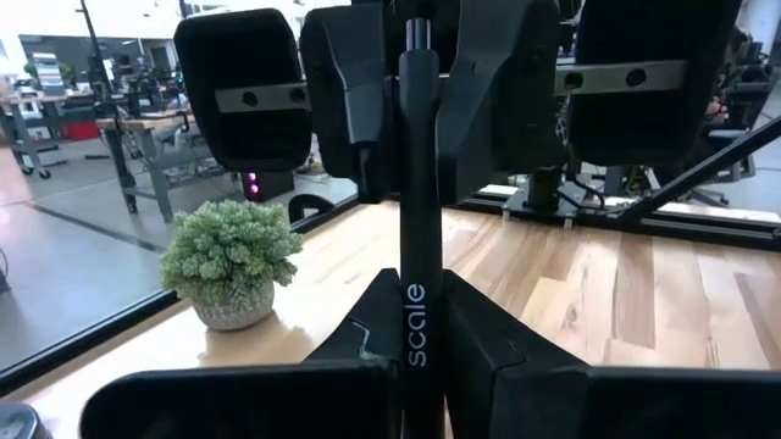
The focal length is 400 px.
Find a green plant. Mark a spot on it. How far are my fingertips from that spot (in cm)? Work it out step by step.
Where the fingertips would meet: at (429, 291), depth ~ 11.0 cm
Green plant: at (234, 244), depth ~ 41.3 cm
Forward = object depth - fingertip depth = 41.3 - 11.0 = 30.3 cm
Right of the fingertips ~ -17.6 cm
Down from the fingertips ~ 0.4 cm
Distance = sqrt(forward**2 + right**2 + down**2) = sqrt(30.3**2 + (-17.6)**2 + 0.4**2) = 35.0 cm
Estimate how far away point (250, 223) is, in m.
0.415
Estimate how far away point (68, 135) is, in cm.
472.3
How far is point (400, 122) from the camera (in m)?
0.096
